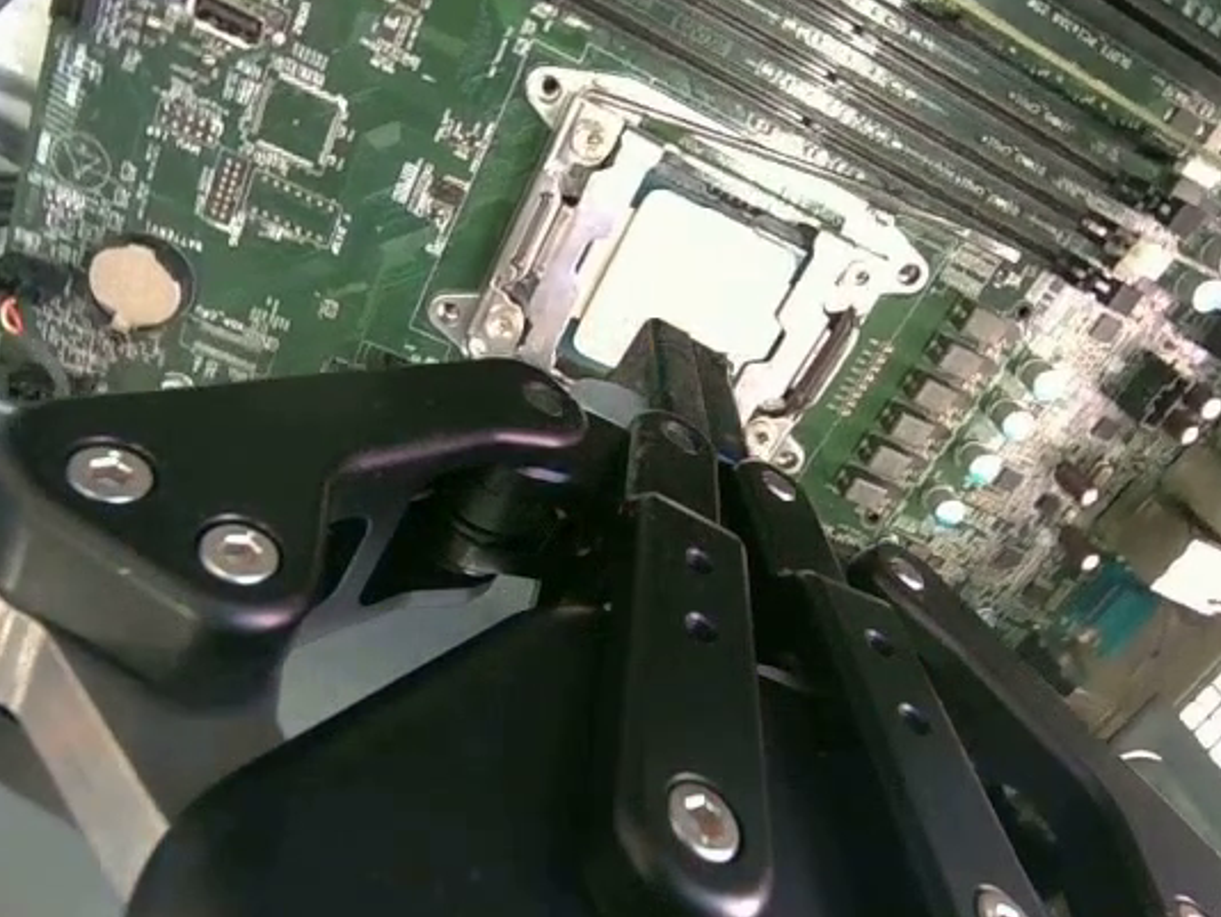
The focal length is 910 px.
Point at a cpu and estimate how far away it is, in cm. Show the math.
Pixel: (693, 280)
Endpoints: (606, 266), (779, 324)
Apparent size = sqrt((779 - 606)^2 + (324 - 266)^2) = 182 px
True size: about 4.3 cm
Depth = focal length * true size / apparent size = 910 * 4.3 / 182 = 21.5 cm
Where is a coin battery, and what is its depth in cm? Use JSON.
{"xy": [136, 284], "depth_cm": 20.3}
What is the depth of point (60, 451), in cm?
7.0
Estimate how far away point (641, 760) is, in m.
0.065
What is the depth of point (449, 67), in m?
0.191
